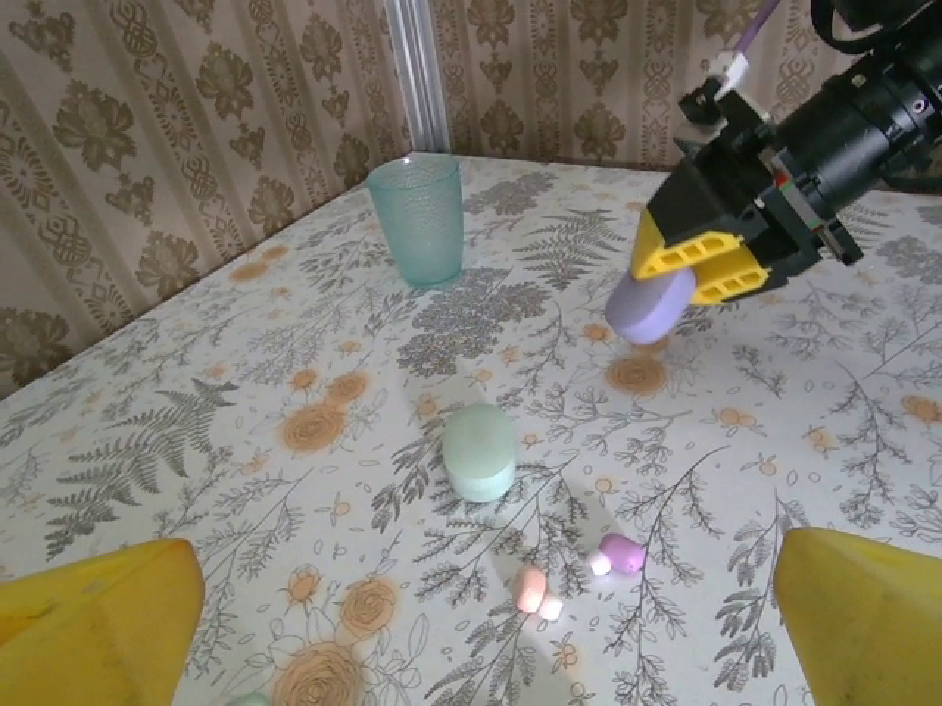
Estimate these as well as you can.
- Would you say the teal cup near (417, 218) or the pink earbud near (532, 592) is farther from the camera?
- The teal cup.
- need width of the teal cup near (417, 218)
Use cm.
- 7.0cm.
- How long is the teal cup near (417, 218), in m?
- 0.112m.
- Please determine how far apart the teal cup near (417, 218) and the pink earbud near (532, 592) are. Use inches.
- 12.0in.
